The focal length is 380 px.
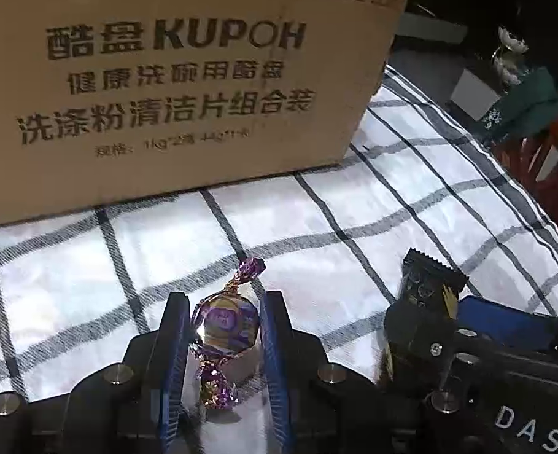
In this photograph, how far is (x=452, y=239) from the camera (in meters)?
0.231

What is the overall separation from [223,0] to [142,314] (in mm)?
128

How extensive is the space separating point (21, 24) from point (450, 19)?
11.643 ft

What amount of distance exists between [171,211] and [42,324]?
0.280ft

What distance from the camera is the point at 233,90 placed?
153mm

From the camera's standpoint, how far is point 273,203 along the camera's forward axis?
0.682 ft

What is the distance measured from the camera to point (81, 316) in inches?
5.41

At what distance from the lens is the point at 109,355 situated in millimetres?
131

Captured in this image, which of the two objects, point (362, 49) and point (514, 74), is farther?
point (514, 74)

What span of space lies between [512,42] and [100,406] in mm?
2132

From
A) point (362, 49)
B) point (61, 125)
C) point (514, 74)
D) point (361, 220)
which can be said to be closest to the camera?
point (61, 125)

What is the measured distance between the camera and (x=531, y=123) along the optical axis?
1.344 feet

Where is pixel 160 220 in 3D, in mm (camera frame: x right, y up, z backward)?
(-58, 3, -180)

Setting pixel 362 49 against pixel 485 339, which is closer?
pixel 485 339

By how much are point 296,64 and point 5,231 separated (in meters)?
0.160

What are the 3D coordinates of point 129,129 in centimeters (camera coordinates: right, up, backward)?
(-6.1, 4.0, -14.3)

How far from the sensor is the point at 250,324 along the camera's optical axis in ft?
0.402

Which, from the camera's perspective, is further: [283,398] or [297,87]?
[297,87]

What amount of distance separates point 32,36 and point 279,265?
0.475ft

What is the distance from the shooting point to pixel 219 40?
0.131 metres

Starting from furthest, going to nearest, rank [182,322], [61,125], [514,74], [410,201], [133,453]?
[514,74], [410,201], [61,125], [182,322], [133,453]

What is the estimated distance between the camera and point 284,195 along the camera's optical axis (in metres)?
0.214

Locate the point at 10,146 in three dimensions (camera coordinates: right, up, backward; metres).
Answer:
(-0.104, 0.031, -0.118)
